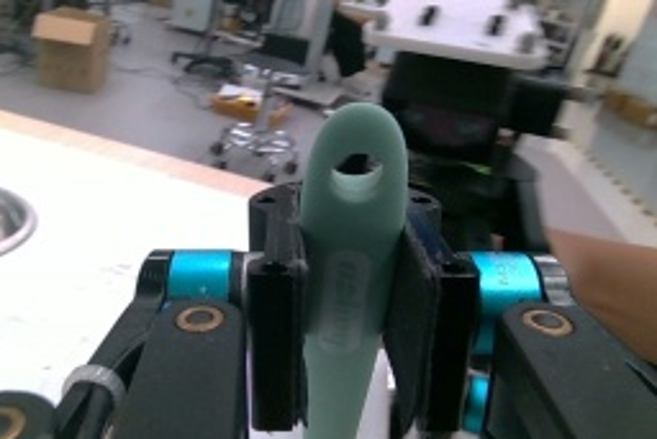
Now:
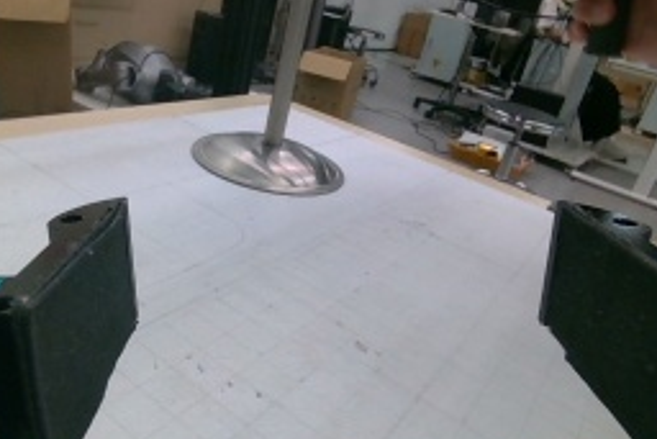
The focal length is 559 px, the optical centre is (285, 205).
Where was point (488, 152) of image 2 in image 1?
[248, 103]
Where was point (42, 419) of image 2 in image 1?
on the gripper
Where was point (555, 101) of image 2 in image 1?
[302, 46]
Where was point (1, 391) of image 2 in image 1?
on the gripper
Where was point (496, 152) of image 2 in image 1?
[254, 102]
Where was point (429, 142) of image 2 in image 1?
[190, 99]
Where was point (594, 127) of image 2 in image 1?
[339, 65]
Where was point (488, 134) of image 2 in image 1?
[247, 84]
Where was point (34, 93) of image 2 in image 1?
out of view
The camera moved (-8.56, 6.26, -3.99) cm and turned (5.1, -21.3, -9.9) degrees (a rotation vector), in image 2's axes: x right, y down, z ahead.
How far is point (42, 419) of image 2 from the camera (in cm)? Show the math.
In image 1: it moves with the camera, so can't triangulate
Depth ~ 6.5 cm
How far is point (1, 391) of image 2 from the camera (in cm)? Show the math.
In image 1: it moves with the camera, so can't triangulate
Depth ~ 6.4 cm
